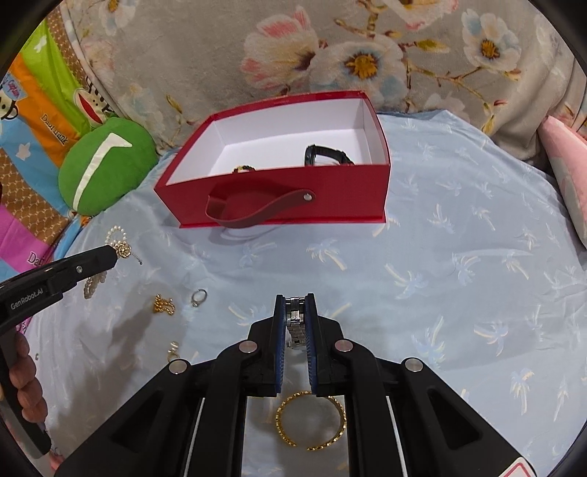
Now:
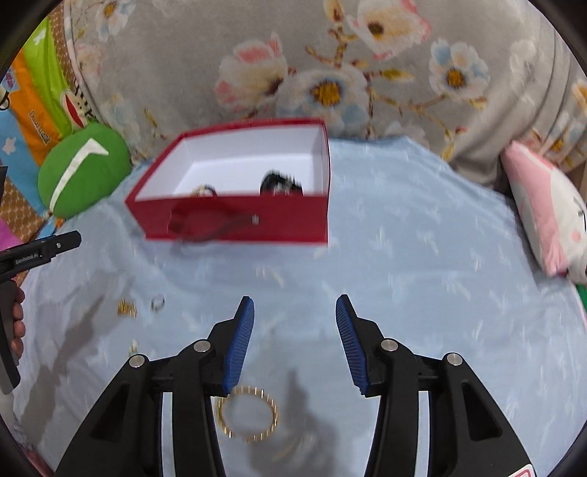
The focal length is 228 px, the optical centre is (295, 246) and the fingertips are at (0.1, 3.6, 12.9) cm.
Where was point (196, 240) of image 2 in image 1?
[239, 223]
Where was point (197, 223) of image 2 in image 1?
[239, 205]
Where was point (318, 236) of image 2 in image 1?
[377, 211]
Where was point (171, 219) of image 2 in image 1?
[208, 202]
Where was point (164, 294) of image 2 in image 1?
[205, 287]
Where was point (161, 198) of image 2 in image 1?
[196, 179]
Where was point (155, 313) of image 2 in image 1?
[196, 308]
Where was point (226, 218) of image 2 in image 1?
[272, 197]
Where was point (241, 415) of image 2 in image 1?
[303, 420]
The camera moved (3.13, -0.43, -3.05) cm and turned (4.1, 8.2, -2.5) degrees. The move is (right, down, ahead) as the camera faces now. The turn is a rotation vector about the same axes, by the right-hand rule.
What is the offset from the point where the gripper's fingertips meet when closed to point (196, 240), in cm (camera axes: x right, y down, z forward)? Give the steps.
Match in image 1: (239, 223)
Lens distortion: too large to triangulate
Depth by eye ≈ 29.2 cm
Right of the camera ≈ -13.5 cm
Down from the camera ≈ -0.9 cm
From the fingertips = (right, down, depth) - fingertips = (-13.5, -0.9, 29.2) - (0.1, 3.6, 12.9) = (-13.6, -4.5, 16.3) cm
Between the fingers? no
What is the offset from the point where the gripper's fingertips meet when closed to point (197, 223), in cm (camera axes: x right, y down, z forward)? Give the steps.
Match in image 1: (239, 205)
Lens distortion: small
Corrected for the turn = (239, 205) rotated by (-4.1, -8.2, 2.5) degrees = (205, 217)
Parallax in x = 205 - 197 = 8 px, too small to triangulate
Depth by eye ≈ 31.5 cm
Right of the camera ≈ -14.4 cm
Down from the camera ≈ -3.4 cm
From the fingertips = (right, down, depth) - fingertips = (-14.4, -3.4, 31.5) - (0.1, 3.6, 12.9) = (-14.5, -7.0, 18.6) cm
Between the fingers? no
